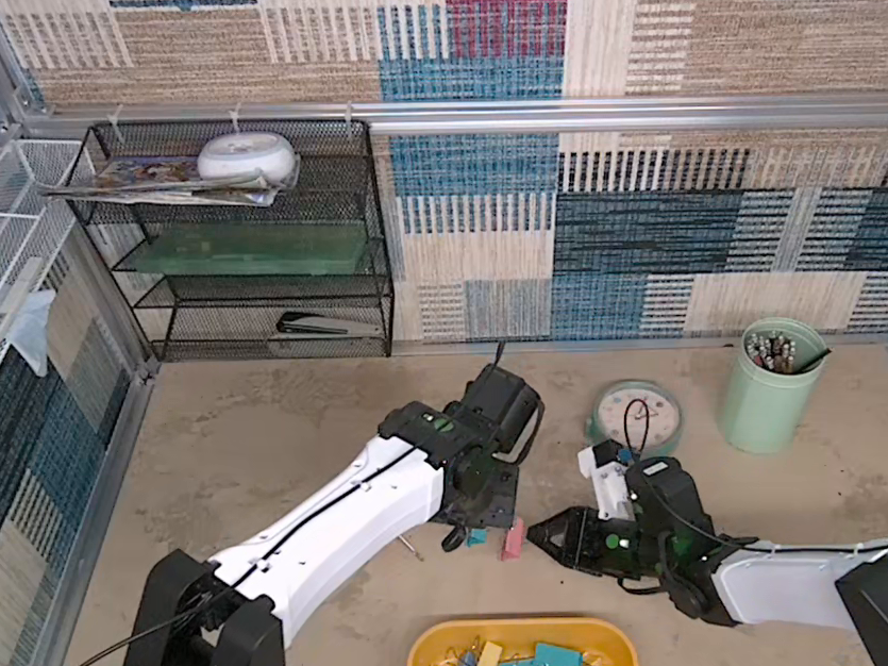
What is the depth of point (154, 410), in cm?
117.4
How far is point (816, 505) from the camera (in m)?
1.049
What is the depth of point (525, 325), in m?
1.241
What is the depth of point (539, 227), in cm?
111.5
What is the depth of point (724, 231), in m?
1.123
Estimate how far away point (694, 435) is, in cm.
112.4
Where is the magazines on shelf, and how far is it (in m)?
(129, 180), 0.928 m
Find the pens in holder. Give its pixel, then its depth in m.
(776, 353), 0.977 m
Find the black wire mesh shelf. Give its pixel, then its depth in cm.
(266, 236), 107.4 cm
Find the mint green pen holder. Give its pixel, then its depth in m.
(764, 411), 1.053 m
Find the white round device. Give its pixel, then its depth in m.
(245, 154), 0.918 m
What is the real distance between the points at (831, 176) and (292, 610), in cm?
91.0
